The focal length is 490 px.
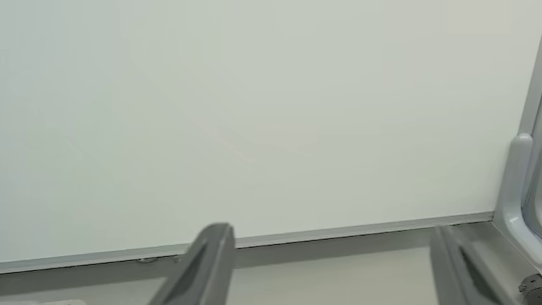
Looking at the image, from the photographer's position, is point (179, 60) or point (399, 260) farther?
point (399, 260)

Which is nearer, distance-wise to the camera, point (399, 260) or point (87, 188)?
point (87, 188)

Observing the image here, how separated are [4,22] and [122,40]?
13.6 cm

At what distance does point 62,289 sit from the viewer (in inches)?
32.77

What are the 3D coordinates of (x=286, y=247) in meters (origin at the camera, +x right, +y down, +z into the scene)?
(0.031, 0.181, 0.928)

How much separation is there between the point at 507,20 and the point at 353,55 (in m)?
0.24

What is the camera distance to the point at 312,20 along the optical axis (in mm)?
696

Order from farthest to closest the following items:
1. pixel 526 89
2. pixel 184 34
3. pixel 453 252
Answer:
pixel 526 89 > pixel 184 34 > pixel 453 252

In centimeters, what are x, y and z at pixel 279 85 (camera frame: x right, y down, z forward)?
(1.4, -9.4, 72.6)

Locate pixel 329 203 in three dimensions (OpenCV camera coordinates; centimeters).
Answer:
(10.0, 8.5, 82.0)

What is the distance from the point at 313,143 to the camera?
0.77 meters

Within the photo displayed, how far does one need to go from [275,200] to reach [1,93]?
0.41 meters

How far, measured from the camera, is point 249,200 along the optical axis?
0.80m

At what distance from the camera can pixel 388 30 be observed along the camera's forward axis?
2.351 ft

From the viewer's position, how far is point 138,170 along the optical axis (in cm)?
74.6

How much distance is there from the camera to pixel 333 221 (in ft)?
2.75

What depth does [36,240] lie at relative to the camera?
30.30 inches

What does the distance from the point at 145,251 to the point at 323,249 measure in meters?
0.32

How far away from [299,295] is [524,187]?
1.486 ft

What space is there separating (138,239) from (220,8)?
0.38 metres

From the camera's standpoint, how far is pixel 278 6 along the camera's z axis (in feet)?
2.24

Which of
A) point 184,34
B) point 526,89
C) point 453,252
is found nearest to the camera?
point 453,252

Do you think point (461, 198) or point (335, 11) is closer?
point (335, 11)
